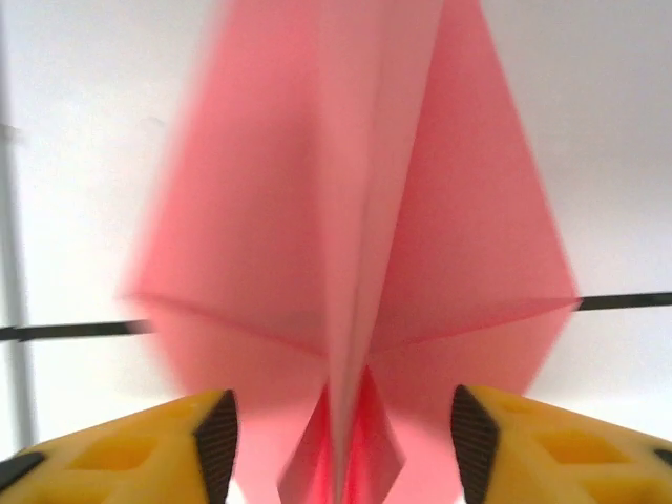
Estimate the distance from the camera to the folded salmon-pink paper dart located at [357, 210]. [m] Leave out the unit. 0.120
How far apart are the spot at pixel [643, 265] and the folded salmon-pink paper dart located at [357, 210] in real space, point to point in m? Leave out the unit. 0.083
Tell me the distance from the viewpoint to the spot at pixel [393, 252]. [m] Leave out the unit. 0.121
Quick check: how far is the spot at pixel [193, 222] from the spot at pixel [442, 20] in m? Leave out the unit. 0.091
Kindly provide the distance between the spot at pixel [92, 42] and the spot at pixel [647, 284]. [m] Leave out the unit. 0.170
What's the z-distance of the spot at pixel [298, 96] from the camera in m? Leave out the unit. 0.119
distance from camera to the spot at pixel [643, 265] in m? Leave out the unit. 0.117
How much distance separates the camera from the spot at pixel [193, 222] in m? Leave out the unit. 0.120
